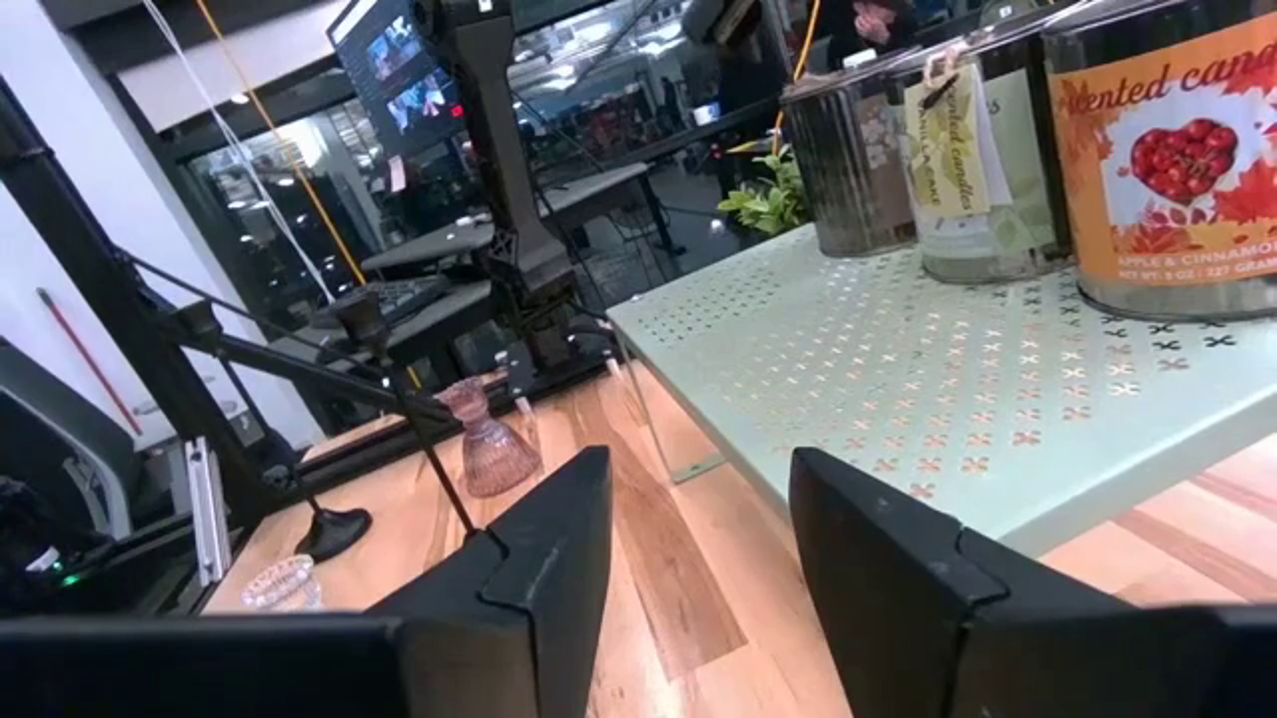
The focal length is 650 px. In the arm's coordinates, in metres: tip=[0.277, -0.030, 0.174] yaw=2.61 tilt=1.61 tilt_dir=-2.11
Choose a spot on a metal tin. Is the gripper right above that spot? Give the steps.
Metal tin: pixel (835, 102)
Spot straight below the gripper: (805, 694)
Gap right in the picture ≈ 0.100 m
Gap up in the picture ≈ 0.244 m
Picture right, in the arm's axes = (cos(yaw), sin(yaw)) = (cos(2.61), sin(2.61)) = (-0.862, 0.507)
Picture up, in the arm's axes = (-sin(yaw), cos(yaw)) = (-0.507, -0.862)
Move = gap right × picture right + gap up × picture up = 0.100 × (-0.862, 0.507) + 0.244 × (-0.507, -0.862) = (-0.210, -0.160) m
Target = tip + move = (0.277, -0.030) + (-0.210, -0.160) = (0.067, -0.190) m
Distance to move = √((-0.210)² + (-0.160)²) = 0.264 m
Lined up (within 0.02 m)? 0.264 ≥ 0.02, so no
